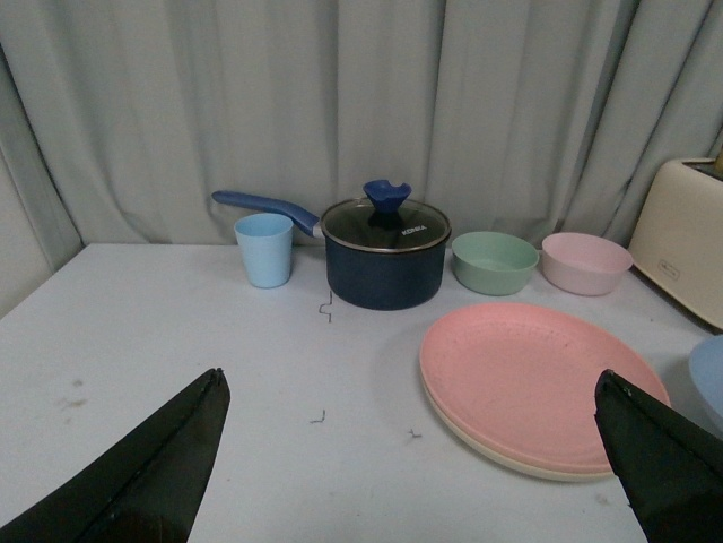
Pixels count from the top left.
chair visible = False.
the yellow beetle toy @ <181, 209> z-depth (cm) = Can't see any yellow beetle toy.
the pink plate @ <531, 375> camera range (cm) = 46
